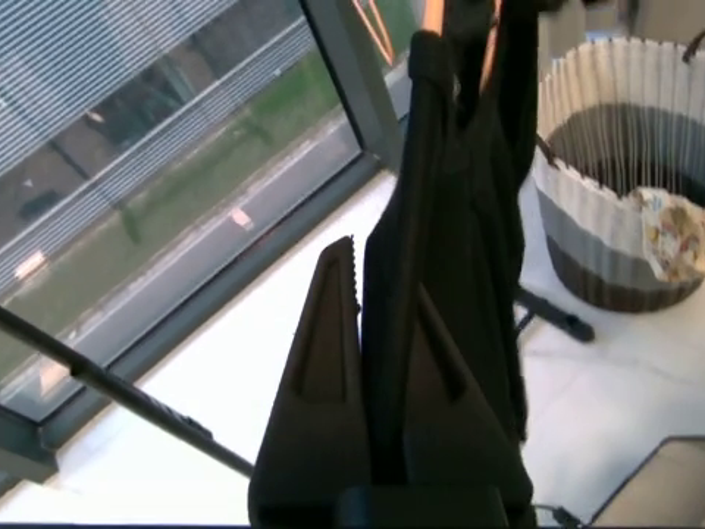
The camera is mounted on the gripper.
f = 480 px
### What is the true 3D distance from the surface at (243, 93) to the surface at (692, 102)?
106.3 cm

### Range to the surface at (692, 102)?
98.9 cm

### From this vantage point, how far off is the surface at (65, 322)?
132.4 cm

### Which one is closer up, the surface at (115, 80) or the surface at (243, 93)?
The surface at (115, 80)

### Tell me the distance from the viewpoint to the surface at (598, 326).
115.7 cm

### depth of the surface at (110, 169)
121.6 cm

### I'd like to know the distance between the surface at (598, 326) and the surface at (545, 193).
37.1 cm

